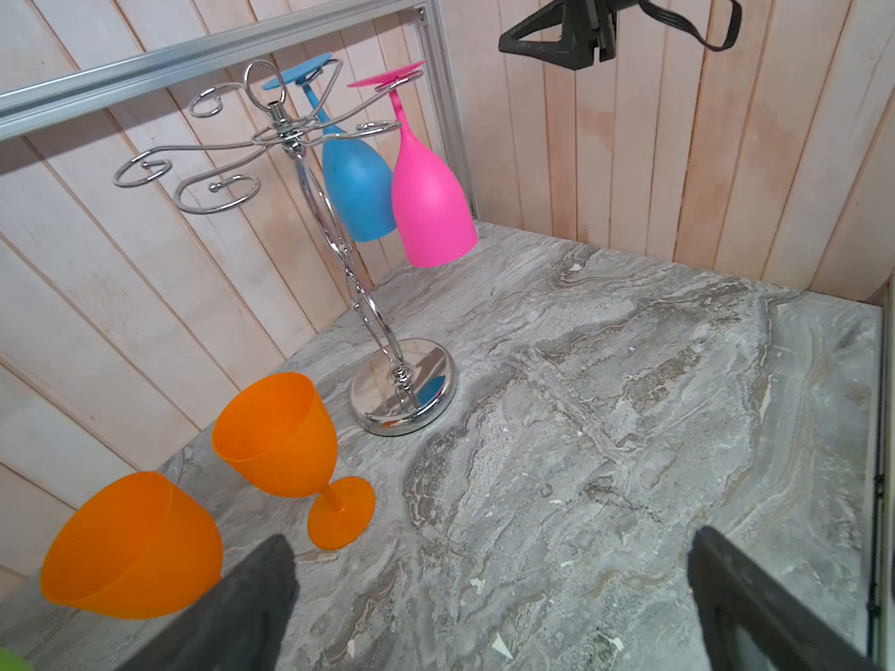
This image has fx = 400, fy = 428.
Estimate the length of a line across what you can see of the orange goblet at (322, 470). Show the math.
Real size: about 18.4 cm
Edge pixels: (239, 394), (372, 516)
Size in pixels = sqrt((372 - 239)^2 + (516 - 394)^2) = 180 px
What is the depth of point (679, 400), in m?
0.468
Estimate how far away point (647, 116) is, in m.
0.614
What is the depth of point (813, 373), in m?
0.464
